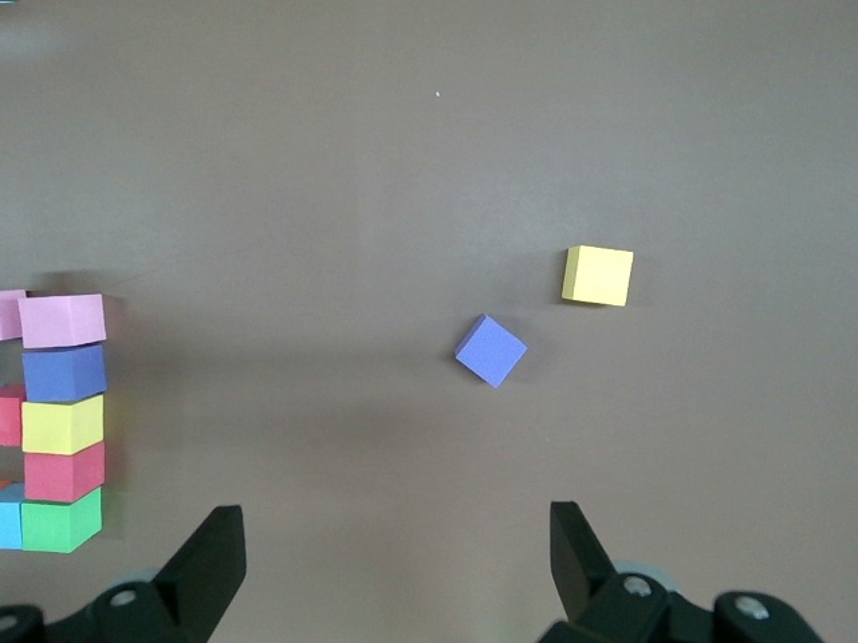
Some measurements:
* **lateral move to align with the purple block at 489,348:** Right by 8.1 cm.
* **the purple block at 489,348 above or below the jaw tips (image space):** Above.
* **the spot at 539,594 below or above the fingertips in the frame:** Below.
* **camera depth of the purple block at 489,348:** 59.5 cm.
